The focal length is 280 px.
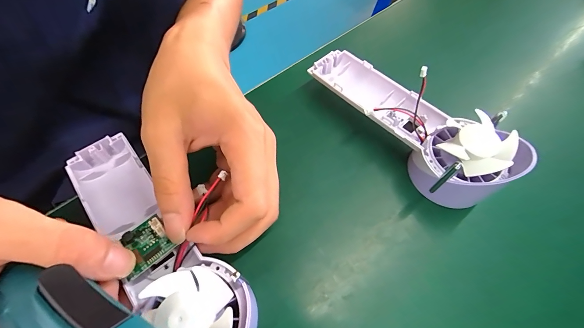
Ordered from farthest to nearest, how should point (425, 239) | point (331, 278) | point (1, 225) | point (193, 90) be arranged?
point (425, 239) > point (331, 278) > point (193, 90) > point (1, 225)

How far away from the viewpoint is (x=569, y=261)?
50.2 centimetres

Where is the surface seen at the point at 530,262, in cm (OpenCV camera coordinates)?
(50.1, 20.7, 57.0)

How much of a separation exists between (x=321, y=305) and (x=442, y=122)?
6.43 inches

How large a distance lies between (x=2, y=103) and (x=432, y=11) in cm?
100.5

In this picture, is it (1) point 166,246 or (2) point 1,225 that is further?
(1) point 166,246

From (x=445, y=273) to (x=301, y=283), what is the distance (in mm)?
738

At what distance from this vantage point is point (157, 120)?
0.158 m

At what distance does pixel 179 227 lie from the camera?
158 mm

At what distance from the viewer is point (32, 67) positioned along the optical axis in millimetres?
200

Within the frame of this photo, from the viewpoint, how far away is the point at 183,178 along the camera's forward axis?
0.532ft

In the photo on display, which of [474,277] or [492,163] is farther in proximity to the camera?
[474,277]

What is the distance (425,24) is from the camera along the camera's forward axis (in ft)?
2.937

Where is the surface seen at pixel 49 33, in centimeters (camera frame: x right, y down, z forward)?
(-16.2, -8.7, 18.9)

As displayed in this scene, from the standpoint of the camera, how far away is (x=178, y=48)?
181mm

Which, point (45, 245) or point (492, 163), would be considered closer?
point (45, 245)

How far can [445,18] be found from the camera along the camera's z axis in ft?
2.656

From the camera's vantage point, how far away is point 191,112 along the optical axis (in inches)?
6.23

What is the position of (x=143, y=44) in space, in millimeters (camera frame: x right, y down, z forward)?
(-145, -116, 273)

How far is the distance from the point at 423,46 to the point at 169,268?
3.375 feet

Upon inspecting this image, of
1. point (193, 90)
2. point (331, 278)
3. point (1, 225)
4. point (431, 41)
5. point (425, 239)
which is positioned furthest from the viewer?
point (431, 41)

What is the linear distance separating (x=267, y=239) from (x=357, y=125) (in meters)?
0.130

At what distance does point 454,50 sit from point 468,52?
0.066 m
